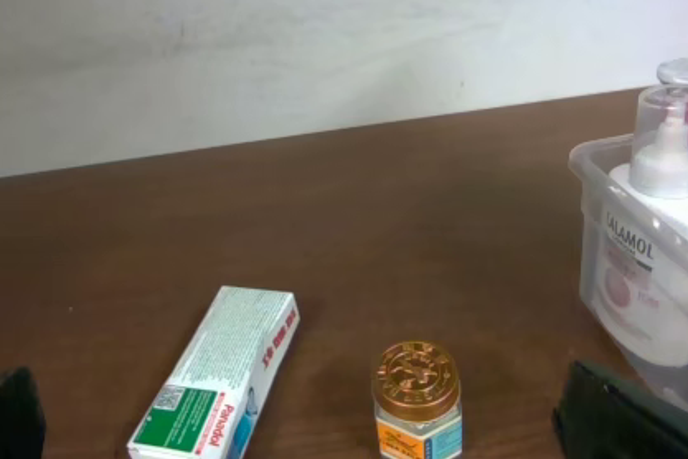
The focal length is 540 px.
1. How much farther forward along the tool axis is the small gold-lidded jar at <414, 375> than the fingertips? Use m.
0.111 m
2. How far is the fingertip position from the box at <188, 443>? Use m.
0.183 m
3. How far must the arm move sideways so the gripper is aligned with the small gold-lidded jar at <414, 375>? Use m.
right by 0.049 m
